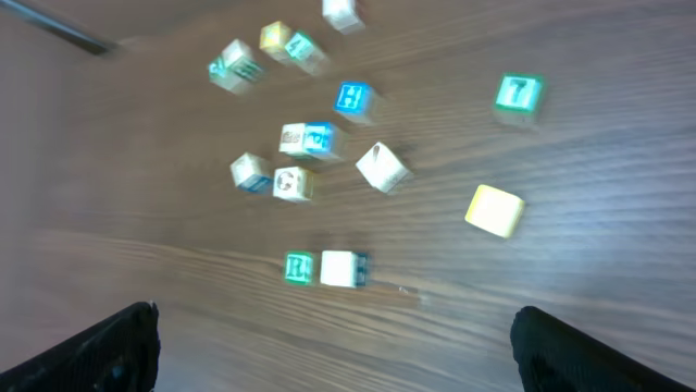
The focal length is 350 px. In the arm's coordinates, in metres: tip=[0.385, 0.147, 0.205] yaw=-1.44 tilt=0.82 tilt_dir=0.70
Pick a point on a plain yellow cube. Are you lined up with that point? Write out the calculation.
Plain yellow cube: at (495, 209)
Going straight down, the gripper lands at: (482, 296)
Offset right in the picture ≈ 0.019 m
Offset up in the picture ≈ 0.061 m
Picture right, in the arm's axes = (cos(yaw), sin(yaw)) = (cos(-1.44), sin(-1.44)) = (0.130, -0.991)
Picture up, in the arm's axes = (-sin(yaw), cos(yaw)) = (0.991, 0.130)
Move = offset right × picture right + offset up × picture up = 0.019 × (0.130, -0.991) + 0.061 × (0.991, 0.130) = (0.063, -0.011) m
New position = tip + move = (0.385, 0.147) + (0.063, -0.011) = (0.448, 0.136) m
Length of the move = √(0.063² + (-0.011)²) = 0.064 m
Lined up (within 0.02 m)? 0.064 ≥ 0.02, so no
